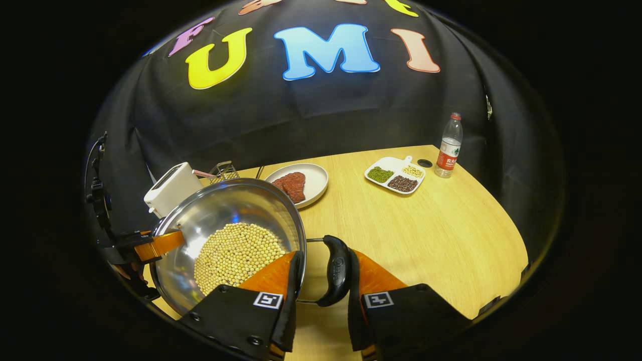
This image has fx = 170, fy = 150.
Input: I want to know how far the spot at (377, 130) is from the camera. Roughly is fine.
Output: 23 inches
Input: I wonder if the wooden table @ (426, 235) is further away from the camera than the spot at (387, 193). Return a boolean.
Output: False
Input: For this photo, is the pot @ (225, 210) or the spot at (386, 180) closer to the camera?
Output: The pot @ (225, 210)
Input: Distance from camera: which is greater, the spot at (288, 247) or the spot at (398, 255)?
Output: The spot at (398, 255)
Input: Distance between the wooden table @ (426, 235) and the pot @ (225, 210) please
Roughly is fine.
Output: 15 inches
Input: Calculate the distance from the spot at (377, 130) to the spot at (387, 193). Roughly is fine.
Output: 13 inches
Input: what is distance between the spot at (386, 180) and the spot at (398, 255)
Roughly is fine.
Output: 9 inches
